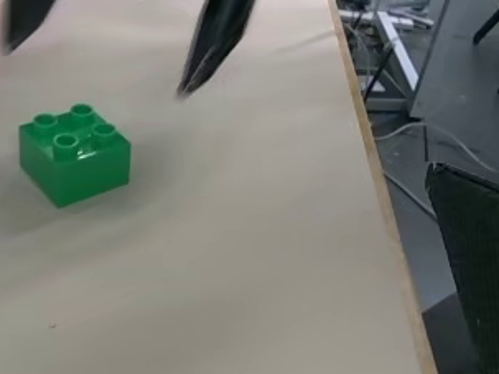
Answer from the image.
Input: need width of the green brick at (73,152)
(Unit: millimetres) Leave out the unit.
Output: 41
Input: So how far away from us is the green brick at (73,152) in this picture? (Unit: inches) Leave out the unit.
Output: 9.2
